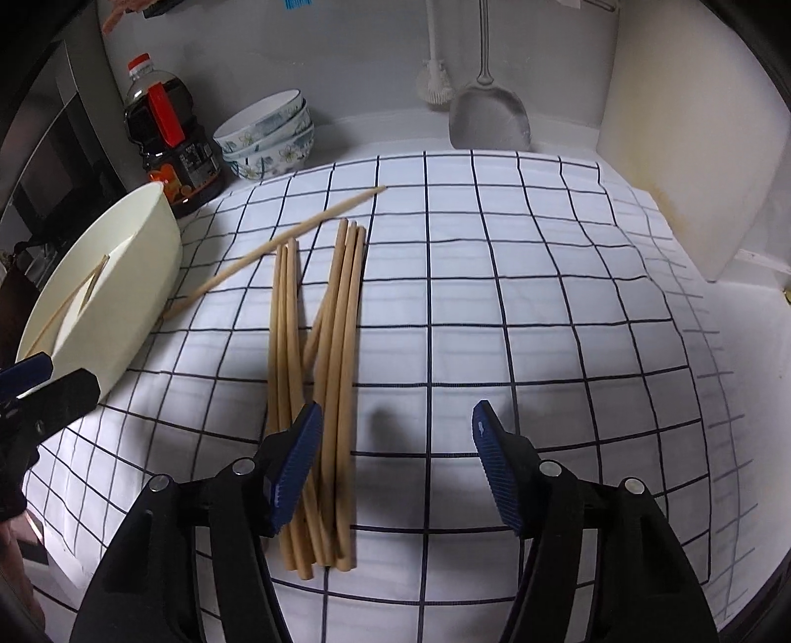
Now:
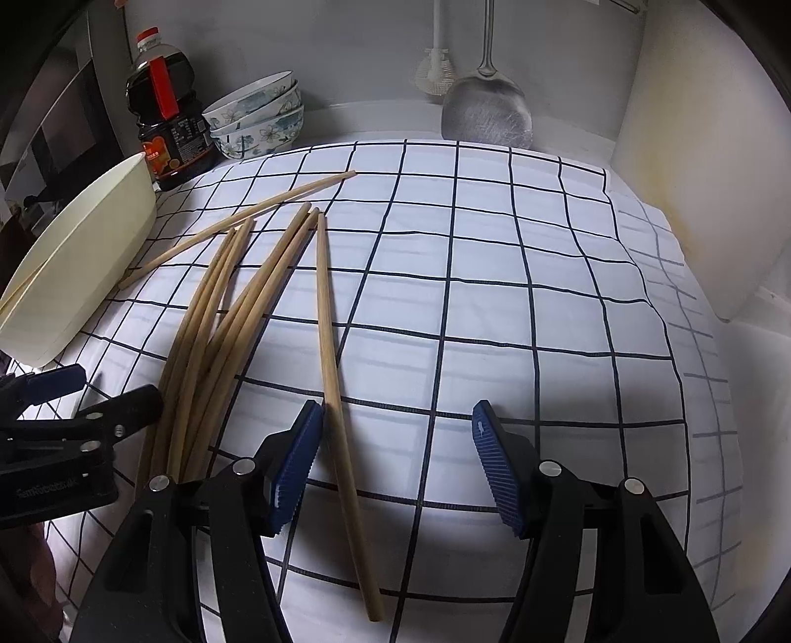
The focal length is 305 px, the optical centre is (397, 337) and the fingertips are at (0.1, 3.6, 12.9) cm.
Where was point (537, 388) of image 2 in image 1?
[581, 357]
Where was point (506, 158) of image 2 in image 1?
[515, 162]
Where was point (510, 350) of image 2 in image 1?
[556, 329]
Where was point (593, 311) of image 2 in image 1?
[610, 290]
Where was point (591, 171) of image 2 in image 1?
[587, 166]
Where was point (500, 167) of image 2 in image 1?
[511, 172]
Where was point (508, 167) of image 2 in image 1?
[518, 171]
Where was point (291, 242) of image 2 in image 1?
[349, 258]
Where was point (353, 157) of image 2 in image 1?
[379, 172]
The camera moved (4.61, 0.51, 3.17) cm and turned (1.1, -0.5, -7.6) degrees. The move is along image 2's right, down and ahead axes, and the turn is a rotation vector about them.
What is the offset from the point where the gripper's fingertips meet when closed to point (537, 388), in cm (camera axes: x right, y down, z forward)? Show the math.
In image 1: (581, 357)
Lens distortion: too large to triangulate
Estimated depth: about 12.9 cm
Right of the camera: about 6.5 cm
Down from the camera: about 2.4 cm
Offset = (right, down, depth) - fingertips = (6.5, 2.4, 12.9) - (0.1, 3.6, 12.9) = (6.4, -1.2, 0.0) cm
Would the fingertips close on that exact spot? no
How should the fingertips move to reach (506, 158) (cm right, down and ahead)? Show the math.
In image 1: (515, 162)
Lens distortion: too large to triangulate
Estimated depth: about 22.1 cm
Right of the camera: about 9.6 cm
Down from the camera: about -15.7 cm
Offset = (right, down, depth) - fingertips = (9.6, -15.7, 22.1) - (0.1, 3.6, 12.9) = (9.5, -19.3, 9.2) cm
Would the fingertips close on that exact spot? no
